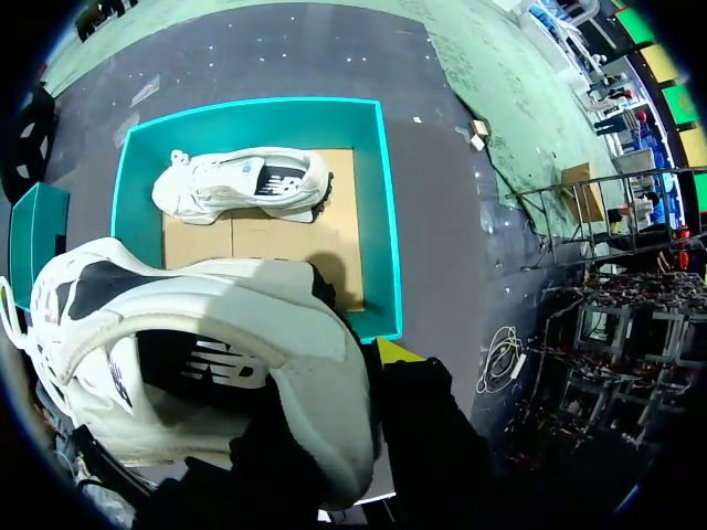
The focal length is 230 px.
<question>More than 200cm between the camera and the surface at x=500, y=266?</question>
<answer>No</answer>
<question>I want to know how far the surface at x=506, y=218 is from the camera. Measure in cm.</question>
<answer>149cm</answer>
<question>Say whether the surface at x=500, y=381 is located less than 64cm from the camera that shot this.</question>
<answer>No</answer>
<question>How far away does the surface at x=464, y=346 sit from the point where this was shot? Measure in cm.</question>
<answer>45cm</answer>
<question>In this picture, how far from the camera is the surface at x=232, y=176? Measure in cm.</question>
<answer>25cm</answer>
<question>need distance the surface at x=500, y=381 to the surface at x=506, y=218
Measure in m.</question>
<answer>1.34m</answer>
